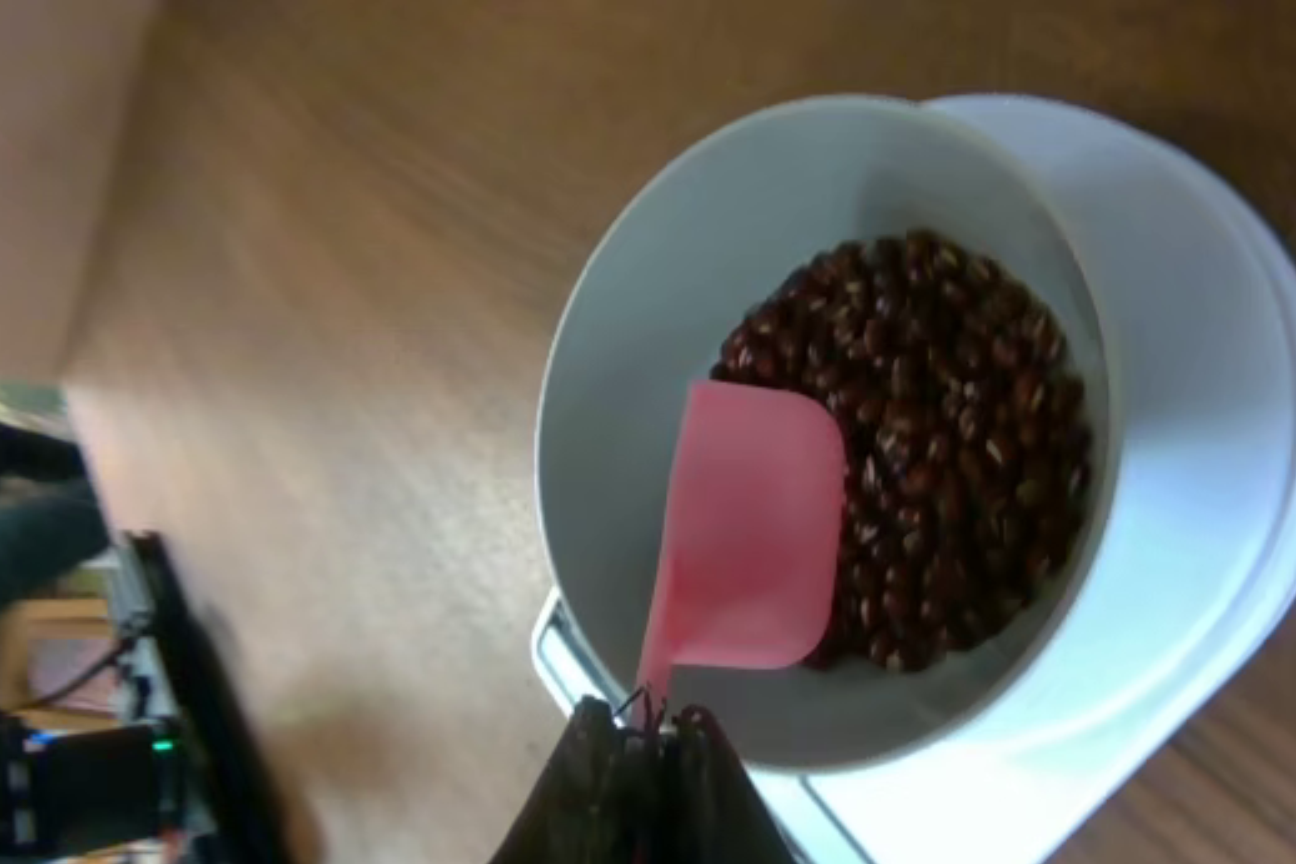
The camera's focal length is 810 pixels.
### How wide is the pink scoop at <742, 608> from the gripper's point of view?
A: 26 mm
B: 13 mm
A: 26 mm

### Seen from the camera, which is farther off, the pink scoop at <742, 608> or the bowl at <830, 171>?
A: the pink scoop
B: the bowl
B: the bowl

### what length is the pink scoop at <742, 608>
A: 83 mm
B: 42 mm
B: 42 mm

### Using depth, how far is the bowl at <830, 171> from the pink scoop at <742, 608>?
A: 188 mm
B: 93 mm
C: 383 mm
B: 93 mm

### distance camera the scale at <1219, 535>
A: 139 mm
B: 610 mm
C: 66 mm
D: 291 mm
A: 139 mm

